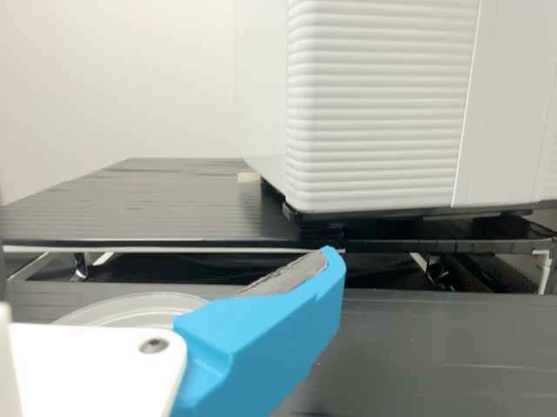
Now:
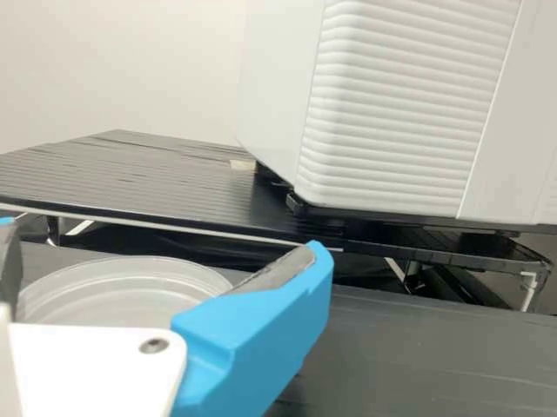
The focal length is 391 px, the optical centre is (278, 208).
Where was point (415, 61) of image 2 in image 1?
[382, 61]
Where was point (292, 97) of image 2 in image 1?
[276, 110]
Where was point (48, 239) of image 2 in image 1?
[76, 271]
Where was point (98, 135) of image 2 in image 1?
[112, 166]
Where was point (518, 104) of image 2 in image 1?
[496, 86]
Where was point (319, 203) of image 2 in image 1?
[309, 210]
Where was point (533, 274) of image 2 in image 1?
[546, 252]
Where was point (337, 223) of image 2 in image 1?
[337, 225]
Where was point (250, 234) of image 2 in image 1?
[257, 246]
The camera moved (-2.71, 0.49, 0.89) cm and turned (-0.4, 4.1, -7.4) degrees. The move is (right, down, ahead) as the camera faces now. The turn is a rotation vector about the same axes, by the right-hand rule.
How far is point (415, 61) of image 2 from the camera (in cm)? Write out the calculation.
Same point in image 1: (382, 61)
Lens distortion: small
With the camera's turn undone = (382, 61) rotated by (0.4, -4.1, 7.4) degrees = (371, 73)
Shift in x = 371 − 415 = -44 px
Pixels from centre = 371 − 278 = 93 px
Depth = (focal length × move right − pixels from centre × move ahead) ÷ shift = (391 × (-2.71) − 93 × 0.89) ÷ (-44) = (-1059.61 − 82.77) ÷ (-44) = -1142.38 ÷ (-44) = 26.0 cm
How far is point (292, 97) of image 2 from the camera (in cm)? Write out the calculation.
Same point in image 1: (276, 110)
Lens distortion: small
With the camera's turn undone = (276, 110) rotated by (0.4, -4.1, 7.4) degrees = (261, 106)
Shift in x = 261 − 292 = -31 px
Pixels from centre = 261 − 278 = -17 px
Depth = (focal length × move right − pixels from centre × move ahead) ÷ shift = (391 × (-2.71) − (-17) × 0.89) ÷ (-31) = (-1059.61 − (-15.13)) ÷ (-31) = -1044.48 ÷ (-31) = 33.7 cm
